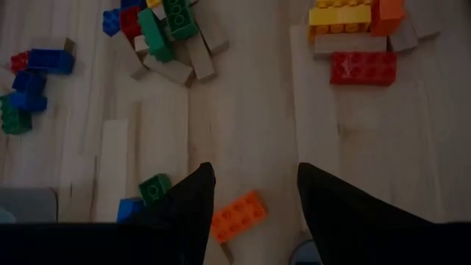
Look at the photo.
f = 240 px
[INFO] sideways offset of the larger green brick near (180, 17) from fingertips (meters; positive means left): 0.083
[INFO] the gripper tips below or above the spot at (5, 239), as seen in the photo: above
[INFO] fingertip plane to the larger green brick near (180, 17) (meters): 0.239
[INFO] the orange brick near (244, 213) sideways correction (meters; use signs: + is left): 0.002
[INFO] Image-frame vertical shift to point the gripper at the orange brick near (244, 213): down
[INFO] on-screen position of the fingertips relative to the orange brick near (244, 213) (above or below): above
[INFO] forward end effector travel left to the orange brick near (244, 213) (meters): 0.122
